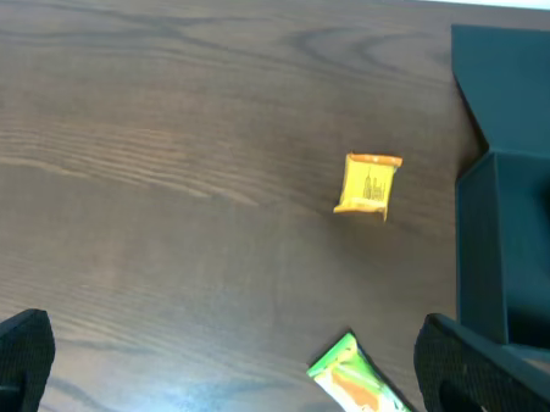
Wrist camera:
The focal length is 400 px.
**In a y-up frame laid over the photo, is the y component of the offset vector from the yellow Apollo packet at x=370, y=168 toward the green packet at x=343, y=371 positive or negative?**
negative

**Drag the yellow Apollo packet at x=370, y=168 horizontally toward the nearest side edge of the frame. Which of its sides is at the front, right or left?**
right

